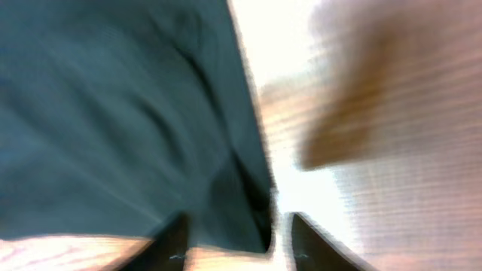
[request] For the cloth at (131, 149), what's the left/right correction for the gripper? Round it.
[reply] 6 centimetres left.
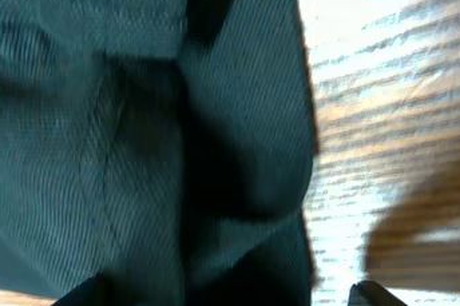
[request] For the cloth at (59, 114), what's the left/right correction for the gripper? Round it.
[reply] 4 centimetres left.
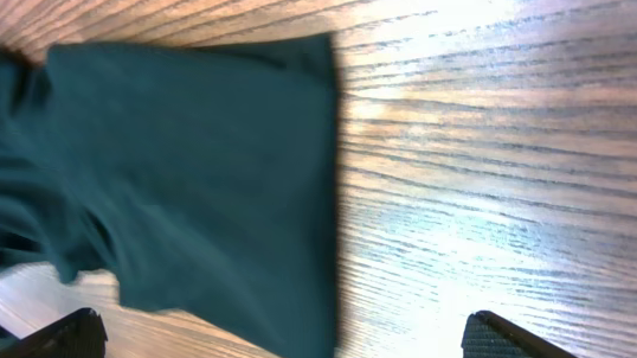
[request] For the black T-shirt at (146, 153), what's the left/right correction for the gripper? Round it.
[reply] 9 centimetres left.
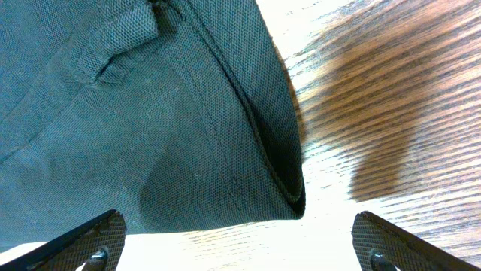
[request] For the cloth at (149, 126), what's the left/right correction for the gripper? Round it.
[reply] 4 centimetres left.
